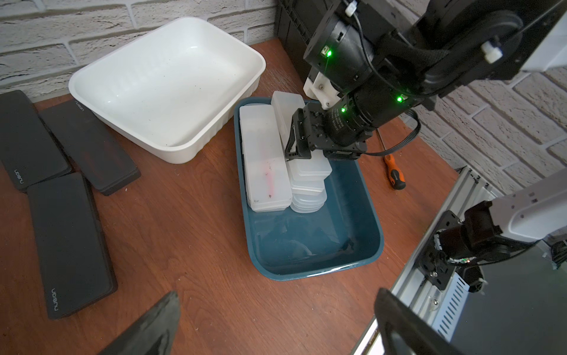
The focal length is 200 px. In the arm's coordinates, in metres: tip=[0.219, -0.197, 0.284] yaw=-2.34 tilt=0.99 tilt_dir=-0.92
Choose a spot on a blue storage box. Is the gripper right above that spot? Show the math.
Blue storage box: at (306, 274)
Where the gripper would land: (242, 299)
Offset right in the image ≈ 0.094 m
Offset up in the image ≈ 0.031 m
Image right, in the arm's axes = (cos(yaw), sin(yaw)) = (cos(-2.34), sin(-2.34)) = (-0.696, -0.718)
Image up, in the arm's axes = (-sin(yaw), cos(yaw)) = (0.718, -0.696)
Move = offset right * image right + offset up * image up = 0.094 * (-0.696, -0.718) + 0.031 * (0.718, -0.696) = (-0.043, -0.089) m
New position = tip + move = (0.219, -0.197) + (-0.043, -0.089) = (0.176, -0.286) m
Length of the move = sqrt((-0.043)^2 + (-0.089)^2) = 0.099 m
Lined up (within 0.02 m)? 0.099 >= 0.02, so no
